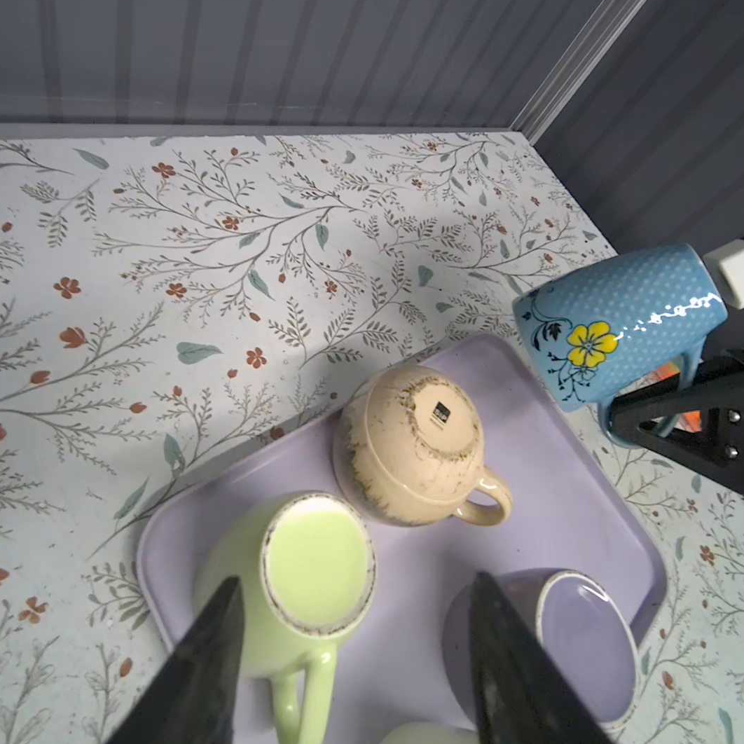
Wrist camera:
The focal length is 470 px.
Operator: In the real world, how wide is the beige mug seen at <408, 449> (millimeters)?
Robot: Close to 99 mm.
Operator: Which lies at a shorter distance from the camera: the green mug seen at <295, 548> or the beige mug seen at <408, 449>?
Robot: The green mug is in front.
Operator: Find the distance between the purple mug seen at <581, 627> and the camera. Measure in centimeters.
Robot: It's roughly 27.5 cm from the lens.
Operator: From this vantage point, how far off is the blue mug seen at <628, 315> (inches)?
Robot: Depth: 10.8 in.
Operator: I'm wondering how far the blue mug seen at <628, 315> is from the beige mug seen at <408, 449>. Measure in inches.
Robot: Around 5.8 in, point to point.
